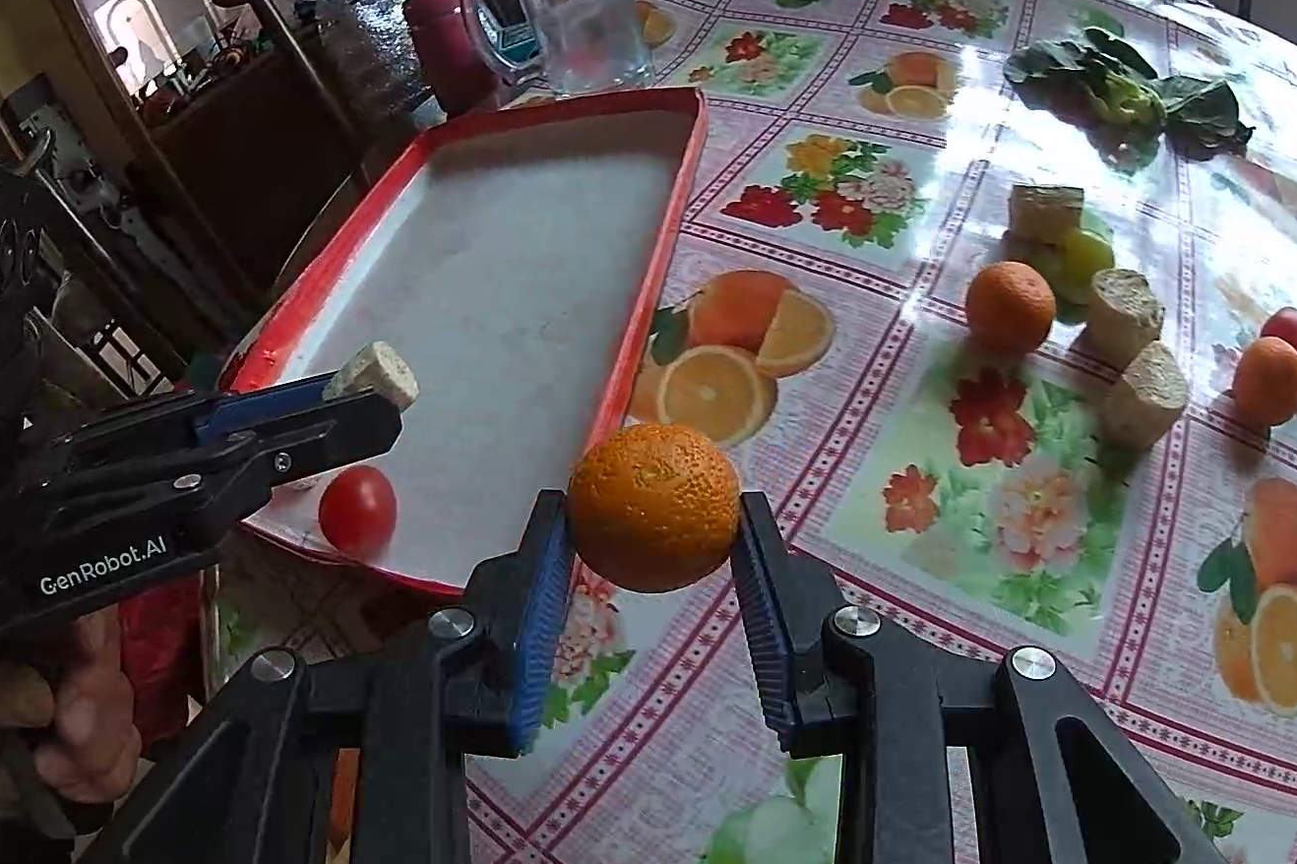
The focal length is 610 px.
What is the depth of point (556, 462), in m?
0.221
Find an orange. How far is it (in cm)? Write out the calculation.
Position in the image: (650, 498)
Edges: (568, 508), (738, 508)
Span in the image = 738 - 568 = 170 px
Actual span: about 3.1 cm
Depth = focal length * actual span / span in the image = 610 * 3.1 / 170 = 11.1 cm
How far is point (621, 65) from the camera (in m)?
0.401
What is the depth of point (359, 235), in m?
0.344
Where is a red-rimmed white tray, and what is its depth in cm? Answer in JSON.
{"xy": [509, 254], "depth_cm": 31.5}
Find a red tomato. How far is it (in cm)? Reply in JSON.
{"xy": [361, 502], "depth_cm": 19.9}
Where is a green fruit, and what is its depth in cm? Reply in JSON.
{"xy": [727, 848], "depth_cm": 12.4}
